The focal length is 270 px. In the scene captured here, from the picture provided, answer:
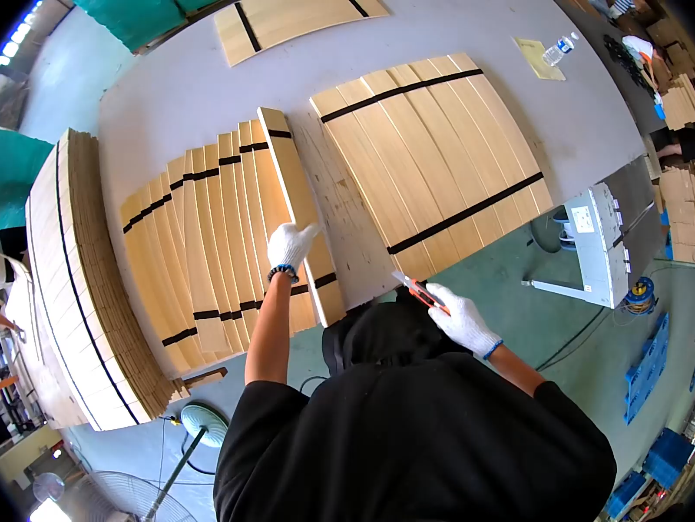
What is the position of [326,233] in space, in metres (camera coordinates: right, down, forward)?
(-0.050, -0.064, 0.634)

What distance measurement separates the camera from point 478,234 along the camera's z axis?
2.008 feet

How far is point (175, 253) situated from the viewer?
591 millimetres

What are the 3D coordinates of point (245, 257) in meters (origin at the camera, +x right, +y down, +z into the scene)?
(-0.242, -0.008, 0.600)

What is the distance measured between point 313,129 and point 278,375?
577 millimetres

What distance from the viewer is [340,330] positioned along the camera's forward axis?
0.57 m

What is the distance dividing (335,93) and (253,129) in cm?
23.3

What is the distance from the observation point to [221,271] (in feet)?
1.95

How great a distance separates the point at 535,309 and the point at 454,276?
68.7 centimetres

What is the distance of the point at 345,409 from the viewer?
252 mm

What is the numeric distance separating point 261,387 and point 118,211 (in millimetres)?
767

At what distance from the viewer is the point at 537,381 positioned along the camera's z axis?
1.065ft

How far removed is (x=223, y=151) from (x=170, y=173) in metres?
0.18

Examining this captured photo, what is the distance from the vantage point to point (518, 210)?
609 millimetres

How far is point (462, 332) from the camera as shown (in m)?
0.42

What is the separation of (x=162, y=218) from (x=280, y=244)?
0.39m

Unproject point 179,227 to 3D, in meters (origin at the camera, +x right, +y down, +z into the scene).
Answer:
(-0.439, -0.088, 0.593)

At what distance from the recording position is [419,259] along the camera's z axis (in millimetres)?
613
